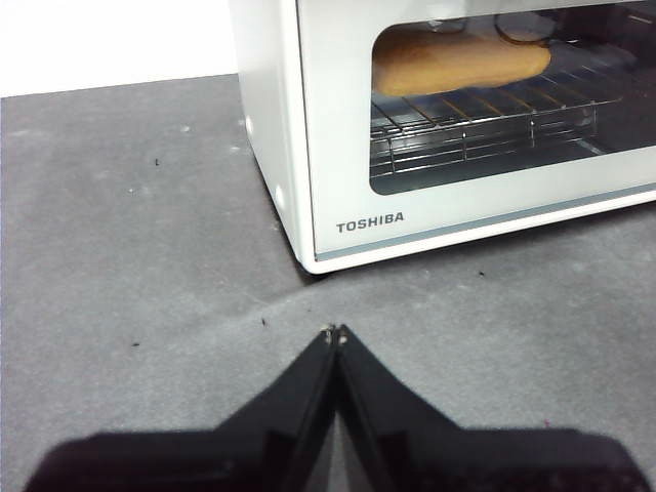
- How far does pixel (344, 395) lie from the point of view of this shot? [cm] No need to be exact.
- I'd estimate 10 centimeters.
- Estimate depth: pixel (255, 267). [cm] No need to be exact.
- Close to 32 centimeters.
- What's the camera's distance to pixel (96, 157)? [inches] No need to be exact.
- It's roughly 18 inches from the lens.
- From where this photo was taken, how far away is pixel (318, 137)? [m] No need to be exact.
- I'd estimate 0.23 meters.
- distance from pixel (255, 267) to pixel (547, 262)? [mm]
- Around 199 millimeters, point to point.
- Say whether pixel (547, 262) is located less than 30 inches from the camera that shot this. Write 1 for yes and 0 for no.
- 1
